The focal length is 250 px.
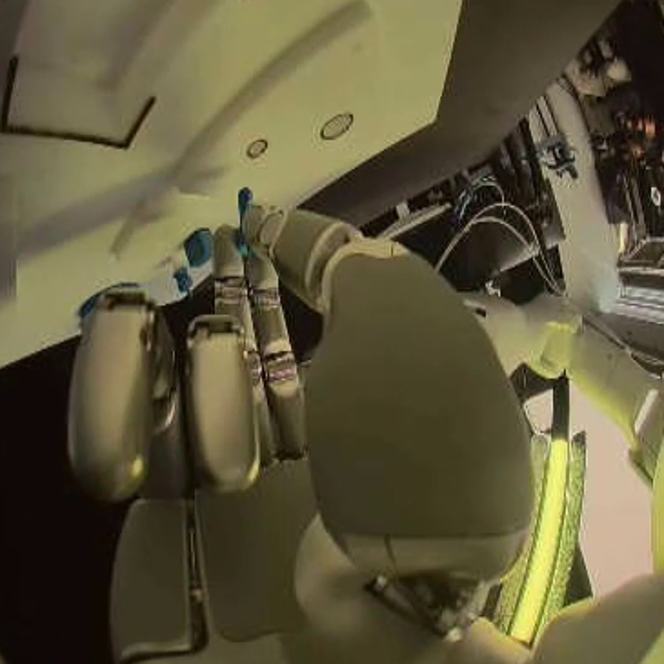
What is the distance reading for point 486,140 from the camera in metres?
0.324

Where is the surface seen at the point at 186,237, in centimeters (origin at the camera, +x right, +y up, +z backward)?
(-10.7, 5.5, -15.3)

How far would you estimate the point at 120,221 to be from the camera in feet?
0.306

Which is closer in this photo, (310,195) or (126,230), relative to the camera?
(126,230)

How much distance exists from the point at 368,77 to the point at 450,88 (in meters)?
0.096

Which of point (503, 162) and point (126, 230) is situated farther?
point (503, 162)

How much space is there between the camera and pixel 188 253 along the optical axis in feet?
0.508

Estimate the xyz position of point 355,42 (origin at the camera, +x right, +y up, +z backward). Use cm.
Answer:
(1.2, 9.8, -7.4)

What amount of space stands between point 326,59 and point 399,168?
0.806 feet

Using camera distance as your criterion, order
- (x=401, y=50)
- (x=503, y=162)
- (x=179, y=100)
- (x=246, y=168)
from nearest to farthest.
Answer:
1. (x=179, y=100)
2. (x=401, y=50)
3. (x=246, y=168)
4. (x=503, y=162)

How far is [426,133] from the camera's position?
212 millimetres

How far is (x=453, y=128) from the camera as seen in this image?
22.5 centimetres

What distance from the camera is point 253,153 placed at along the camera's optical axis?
11.1cm

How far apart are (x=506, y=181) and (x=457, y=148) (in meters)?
0.282

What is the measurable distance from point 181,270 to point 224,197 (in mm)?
86

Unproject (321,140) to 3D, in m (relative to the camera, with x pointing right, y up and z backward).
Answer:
(-0.006, 0.096, -0.134)

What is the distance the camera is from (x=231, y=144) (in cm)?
9.5

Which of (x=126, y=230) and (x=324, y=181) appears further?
(x=324, y=181)

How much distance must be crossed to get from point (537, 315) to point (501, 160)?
31.6 cm

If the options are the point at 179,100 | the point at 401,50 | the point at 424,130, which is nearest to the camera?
the point at 179,100

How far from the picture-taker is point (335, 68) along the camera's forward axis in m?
0.083

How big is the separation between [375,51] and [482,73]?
0.124 metres

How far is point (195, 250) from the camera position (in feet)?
0.500
